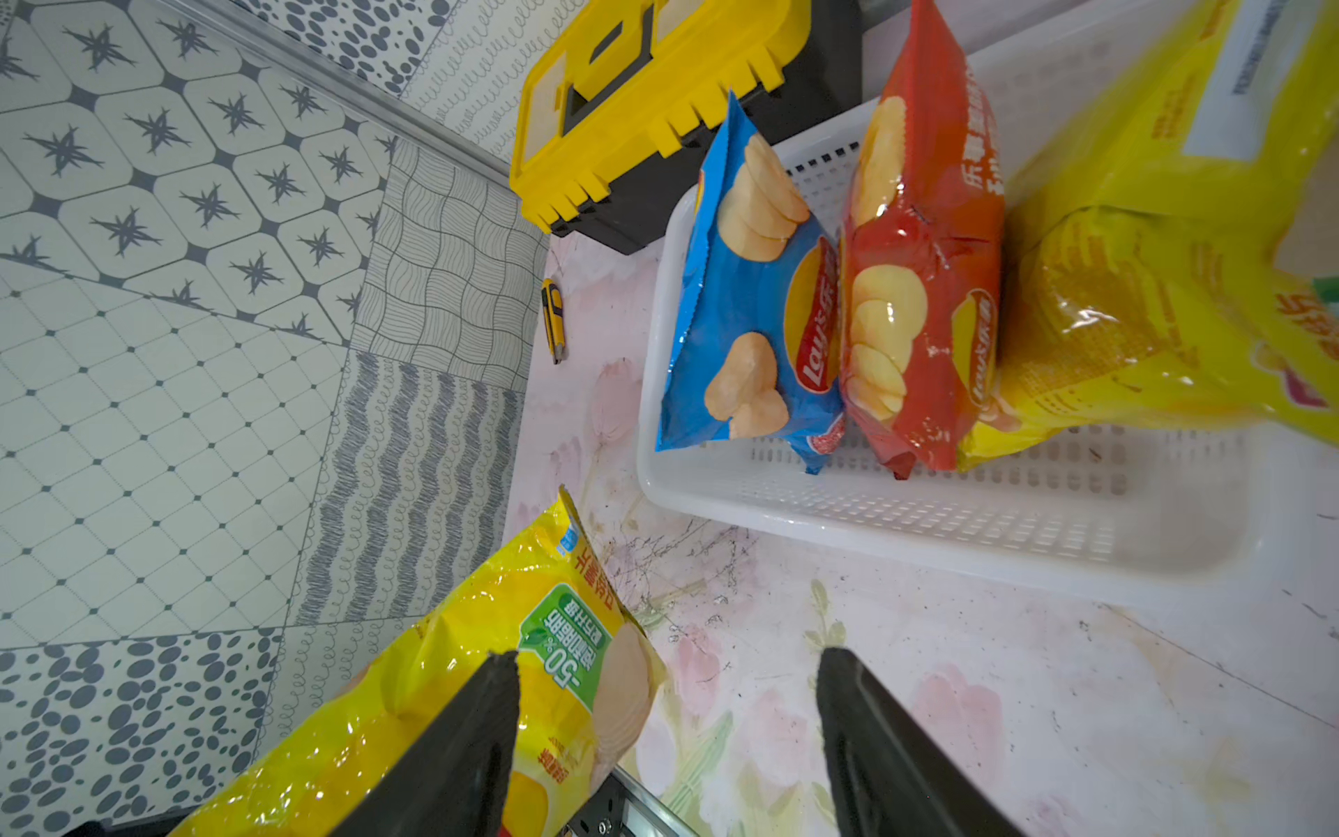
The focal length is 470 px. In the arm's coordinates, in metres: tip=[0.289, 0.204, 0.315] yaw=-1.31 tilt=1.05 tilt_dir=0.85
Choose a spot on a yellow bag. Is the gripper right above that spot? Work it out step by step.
Yellow bag: pixel (537, 602)
Where the gripper would land: (994, 619)
Error right in the image ≈ -0.124 m
Error up in the image ≈ 0.010 m
Image right, in the arm's axes = (cos(yaw), sin(yaw)) = (cos(-1.31), sin(-1.31)) = (0.258, -0.966)
Image up, in the arm's axes = (-sin(yaw), cos(yaw)) = (0.966, 0.258)
Move = error right × image right + error up × image up = -0.124 × (0.258, -0.966) + 0.010 × (0.966, 0.258) = (-0.022, 0.122) m
New position = tip + move = (0.289, 0.204) + (-0.022, 0.122) = (0.267, 0.326) m
Length of the move = √((-0.022)² + 0.122²) = 0.124 m
Lined up (within 0.02 m)? 0.124 ≥ 0.02, so no
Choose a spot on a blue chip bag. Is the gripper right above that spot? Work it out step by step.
Blue chip bag: pixel (755, 358)
Where the gripper would land: (994, 619)
Error right in the image ≈ -0.045 m
Error up in the image ≈ 0.121 m
Image right, in the arm's axes = (cos(yaw), sin(yaw)) = (cos(-1.31), sin(-1.31)) = (0.258, -0.966)
Image up, in the arm's axes = (-sin(yaw), cos(yaw)) = (0.966, 0.258)
Move = error right × image right + error up × image up = -0.045 × (0.258, -0.966) + 0.121 × (0.966, 0.258) = (0.105, 0.075) m
New position = tip + move = (0.289, 0.204) + (0.105, 0.075) = (0.394, 0.279) m
Length of the move = √(0.105² + 0.075²) = 0.129 m
Lined up (within 0.02 m)? 0.129 ≥ 0.02, so no
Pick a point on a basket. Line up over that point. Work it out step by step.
Basket: pixel (1123, 515)
Where the gripper would land: (994, 619)
Error right in the image ≈ 0.073 m
Error up in the image ≈ 0.053 m
Image right, in the arm's axes = (cos(yaw), sin(yaw)) = (cos(-1.31), sin(-1.31)) = (0.258, -0.966)
Image up, in the arm's axes = (-sin(yaw), cos(yaw)) = (0.966, 0.258)
Move = error right × image right + error up × image up = 0.073 × (0.258, -0.966) + 0.053 × (0.966, 0.258) = (0.070, -0.057) m
New position = tip + move = (0.289, 0.204) + (0.070, -0.057) = (0.359, 0.147) m
Length of the move = √(0.070² + (-0.057)²) = 0.090 m
Lined up before moving (within 0.02 m)? 0.090 ≥ 0.02, so no
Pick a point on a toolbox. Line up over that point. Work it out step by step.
Toolbox: pixel (630, 85)
Where the gripper would land: (994, 619)
Error right in the image ≈ -0.139 m
Error up in the image ≈ 0.376 m
Image right, in the arm's axes = (cos(yaw), sin(yaw)) = (cos(-1.31), sin(-1.31)) = (0.258, -0.966)
Image up, in the arm's axes = (-sin(yaw), cos(yaw)) = (0.966, 0.258)
Move = error right × image right + error up × image up = -0.139 × (0.258, -0.966) + 0.376 × (0.966, 0.258) = (0.327, 0.231) m
New position = tip + move = (0.289, 0.204) + (0.327, 0.231) = (0.616, 0.435) m
Length of the move = √(0.327² + 0.231²) = 0.400 m
Lined up before moving (within 0.02 m)? 0.400 ≥ 0.02, so no
